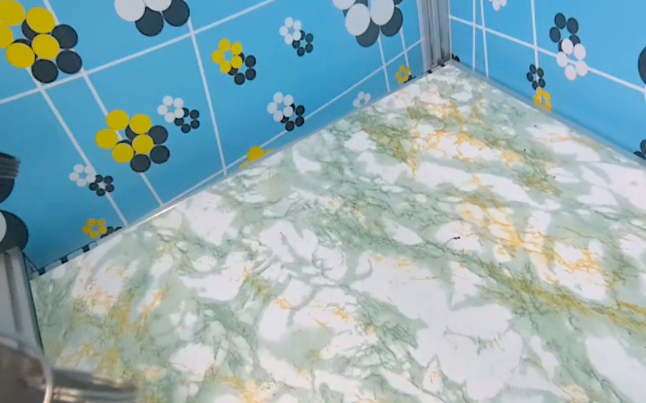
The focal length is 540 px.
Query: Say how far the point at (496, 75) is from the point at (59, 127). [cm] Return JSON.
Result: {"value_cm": 64.8}
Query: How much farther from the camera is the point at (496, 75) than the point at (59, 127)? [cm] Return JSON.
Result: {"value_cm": 11.4}
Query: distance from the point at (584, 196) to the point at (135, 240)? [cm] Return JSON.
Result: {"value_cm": 58.1}
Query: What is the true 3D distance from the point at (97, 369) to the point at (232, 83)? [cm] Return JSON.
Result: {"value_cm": 42.6}
